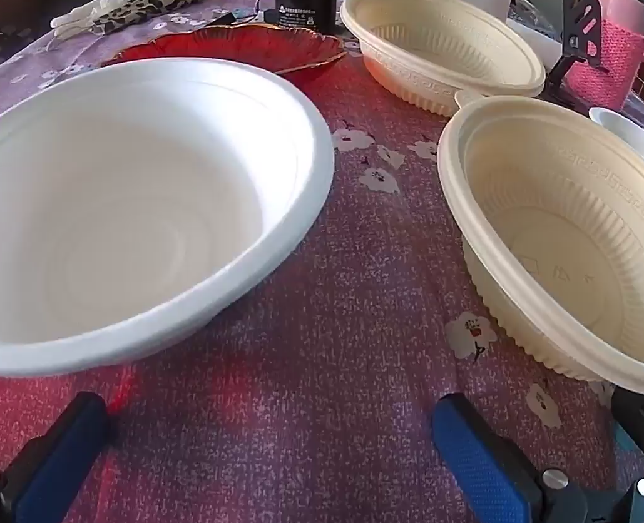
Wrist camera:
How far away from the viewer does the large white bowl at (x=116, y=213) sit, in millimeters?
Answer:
137 mm
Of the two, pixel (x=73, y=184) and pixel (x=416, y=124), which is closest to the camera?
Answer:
pixel (x=73, y=184)
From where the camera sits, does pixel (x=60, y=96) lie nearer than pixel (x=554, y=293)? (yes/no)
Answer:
yes
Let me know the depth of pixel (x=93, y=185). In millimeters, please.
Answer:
137 mm
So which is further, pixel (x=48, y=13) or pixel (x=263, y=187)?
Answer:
pixel (x=48, y=13)
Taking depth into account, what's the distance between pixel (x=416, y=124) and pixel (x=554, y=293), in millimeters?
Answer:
130 mm
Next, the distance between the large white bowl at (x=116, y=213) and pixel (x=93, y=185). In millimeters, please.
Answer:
18 mm
